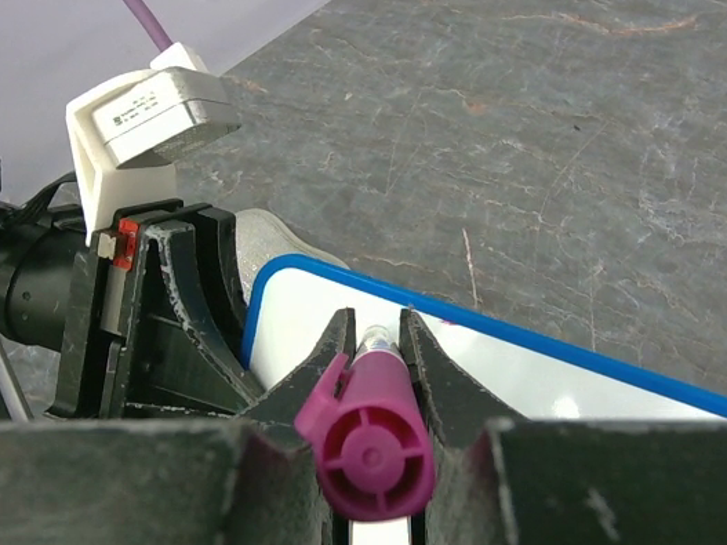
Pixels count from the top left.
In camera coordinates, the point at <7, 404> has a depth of 42.3cm.
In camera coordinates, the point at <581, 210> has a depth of 39.8cm.
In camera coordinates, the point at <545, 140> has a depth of 44.1cm.
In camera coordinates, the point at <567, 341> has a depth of 34.9cm.
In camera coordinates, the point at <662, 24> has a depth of 48.1cm.
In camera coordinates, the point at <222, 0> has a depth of 62.3cm.
